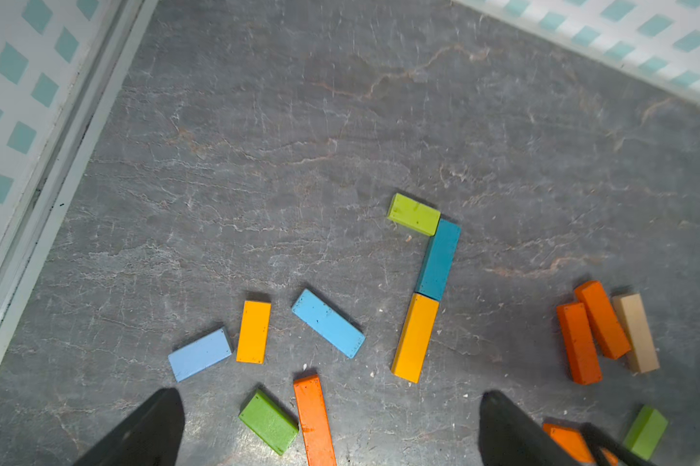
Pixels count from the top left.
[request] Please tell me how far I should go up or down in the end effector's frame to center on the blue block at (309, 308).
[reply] down 15.3 centimeters
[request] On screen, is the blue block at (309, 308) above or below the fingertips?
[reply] above
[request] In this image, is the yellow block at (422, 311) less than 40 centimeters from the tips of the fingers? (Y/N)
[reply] Y
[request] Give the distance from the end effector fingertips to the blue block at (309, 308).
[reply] approx. 27.2 centimeters
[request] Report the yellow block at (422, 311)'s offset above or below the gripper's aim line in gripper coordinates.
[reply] down 16.9 centimeters
